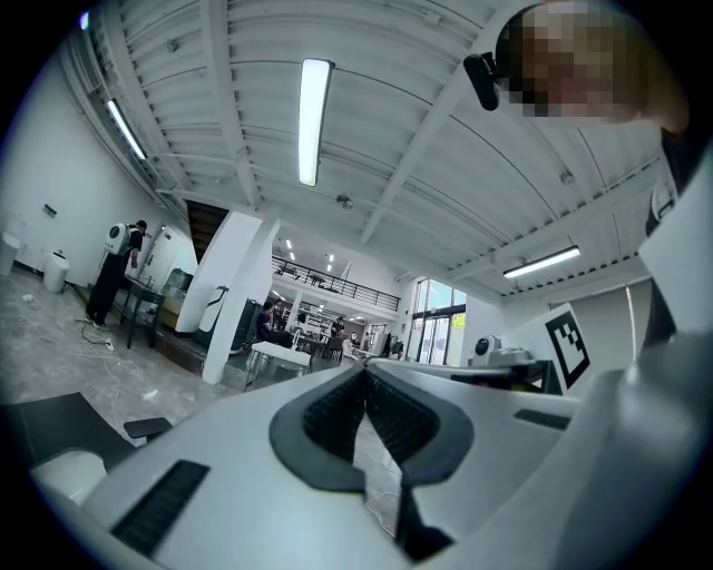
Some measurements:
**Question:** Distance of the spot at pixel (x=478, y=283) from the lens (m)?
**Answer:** 3.21 m, roughly.

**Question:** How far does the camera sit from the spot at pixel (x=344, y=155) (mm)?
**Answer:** It's roughly 1481 mm from the lens.

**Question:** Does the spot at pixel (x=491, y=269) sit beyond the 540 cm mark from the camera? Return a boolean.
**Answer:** false

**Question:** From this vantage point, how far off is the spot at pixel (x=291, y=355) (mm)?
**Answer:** Looks like 1936 mm.

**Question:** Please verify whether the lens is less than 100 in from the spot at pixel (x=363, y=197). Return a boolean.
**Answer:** true

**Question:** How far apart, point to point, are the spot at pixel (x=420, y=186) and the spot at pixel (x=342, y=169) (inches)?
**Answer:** They're about 34 in apart.

